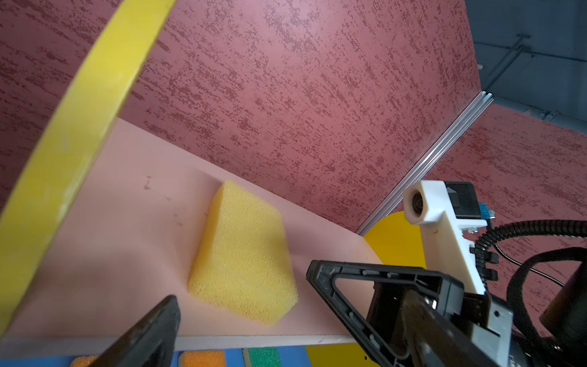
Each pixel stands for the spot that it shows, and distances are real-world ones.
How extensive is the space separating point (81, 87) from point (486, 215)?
0.807 ft

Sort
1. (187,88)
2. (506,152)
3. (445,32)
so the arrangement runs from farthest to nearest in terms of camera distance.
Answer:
(506,152), (445,32), (187,88)

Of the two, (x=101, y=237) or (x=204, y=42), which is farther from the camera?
(x=204, y=42)

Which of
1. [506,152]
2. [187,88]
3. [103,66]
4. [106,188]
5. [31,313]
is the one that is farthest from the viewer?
[506,152]

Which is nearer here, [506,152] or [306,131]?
[306,131]

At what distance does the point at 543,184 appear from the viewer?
62.4cm

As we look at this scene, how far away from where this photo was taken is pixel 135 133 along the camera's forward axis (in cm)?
23.1

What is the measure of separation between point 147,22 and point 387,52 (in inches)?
21.75

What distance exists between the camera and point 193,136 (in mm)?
447

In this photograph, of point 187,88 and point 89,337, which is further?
point 187,88

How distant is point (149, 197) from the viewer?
181mm

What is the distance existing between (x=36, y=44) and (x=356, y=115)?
1.894 feet

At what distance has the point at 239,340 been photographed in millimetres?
148

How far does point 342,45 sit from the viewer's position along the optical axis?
18.08 inches

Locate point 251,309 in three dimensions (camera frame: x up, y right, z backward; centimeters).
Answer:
(-7.6, -2.7, -15.3)

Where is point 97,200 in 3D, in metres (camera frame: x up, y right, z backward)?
(-0.010, -0.127, -0.149)

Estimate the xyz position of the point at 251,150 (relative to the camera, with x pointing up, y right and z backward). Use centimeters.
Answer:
(7.0, -9.5, -51.4)

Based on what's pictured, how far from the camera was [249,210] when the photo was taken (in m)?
0.21

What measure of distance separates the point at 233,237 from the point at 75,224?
89 millimetres

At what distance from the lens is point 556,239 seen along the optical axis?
581mm

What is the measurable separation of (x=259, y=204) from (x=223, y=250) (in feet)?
0.29

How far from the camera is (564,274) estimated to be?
1.829 ft

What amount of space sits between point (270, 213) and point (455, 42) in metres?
0.67
